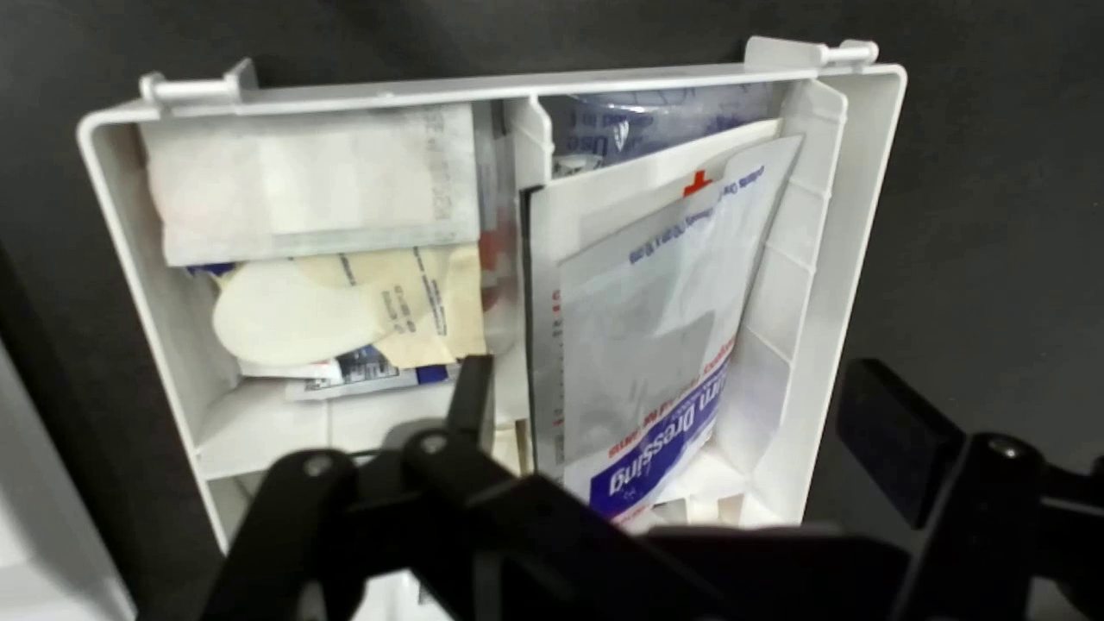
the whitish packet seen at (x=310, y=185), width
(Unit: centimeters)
4 cm
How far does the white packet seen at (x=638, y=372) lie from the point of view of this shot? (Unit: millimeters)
206 mm
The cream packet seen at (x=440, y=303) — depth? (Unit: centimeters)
19 cm
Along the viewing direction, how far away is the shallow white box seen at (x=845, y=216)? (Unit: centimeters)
23 cm
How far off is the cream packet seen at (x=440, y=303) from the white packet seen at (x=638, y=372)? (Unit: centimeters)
7 cm
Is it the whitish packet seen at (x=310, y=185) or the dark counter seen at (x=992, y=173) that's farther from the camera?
The dark counter
